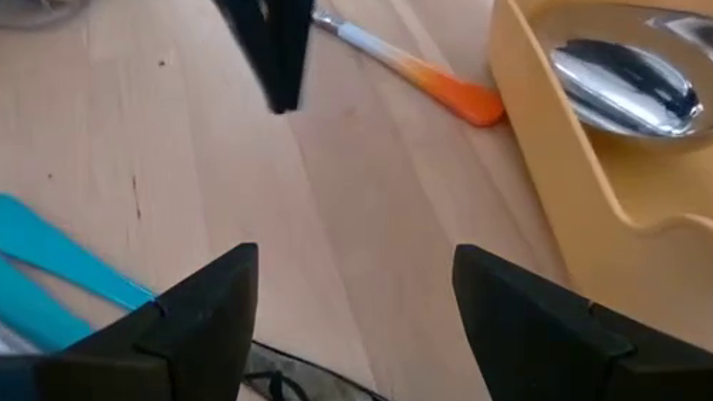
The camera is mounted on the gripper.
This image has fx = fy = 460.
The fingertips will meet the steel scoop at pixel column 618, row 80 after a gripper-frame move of 116 mm to the right, 29 mm up and 100 mm forward.
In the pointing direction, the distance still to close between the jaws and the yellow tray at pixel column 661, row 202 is 86 mm.
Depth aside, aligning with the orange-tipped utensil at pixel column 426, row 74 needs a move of 45 mm to the right and 25 mm up.
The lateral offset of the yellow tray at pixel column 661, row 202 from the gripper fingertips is 137 mm to the right.
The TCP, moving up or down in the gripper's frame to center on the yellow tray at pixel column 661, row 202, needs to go 21 mm down.
